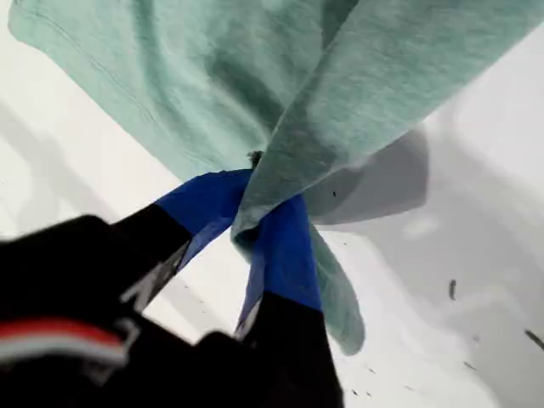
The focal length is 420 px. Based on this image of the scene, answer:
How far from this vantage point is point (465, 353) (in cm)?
21.0

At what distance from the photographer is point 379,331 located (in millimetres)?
234

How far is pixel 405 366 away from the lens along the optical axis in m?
0.24

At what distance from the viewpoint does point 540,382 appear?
7.80 inches

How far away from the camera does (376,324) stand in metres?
0.23

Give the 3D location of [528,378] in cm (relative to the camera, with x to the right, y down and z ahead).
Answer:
(12.3, 8.3, 20.0)

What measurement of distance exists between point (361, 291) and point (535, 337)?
3.11 inches

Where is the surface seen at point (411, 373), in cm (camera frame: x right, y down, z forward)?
(8.0, 9.6, 23.7)

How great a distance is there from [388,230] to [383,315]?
5.7cm

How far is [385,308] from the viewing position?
223 mm

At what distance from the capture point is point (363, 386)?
25.9 cm

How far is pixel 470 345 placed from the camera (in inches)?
8.12

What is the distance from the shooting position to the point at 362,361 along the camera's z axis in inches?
9.79

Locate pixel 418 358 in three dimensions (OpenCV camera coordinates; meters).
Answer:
(0.081, 0.084, 0.229)
